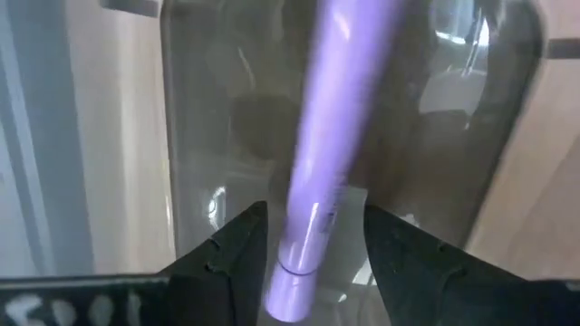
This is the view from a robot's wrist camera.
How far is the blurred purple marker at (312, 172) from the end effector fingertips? It measures 1.0 inches.
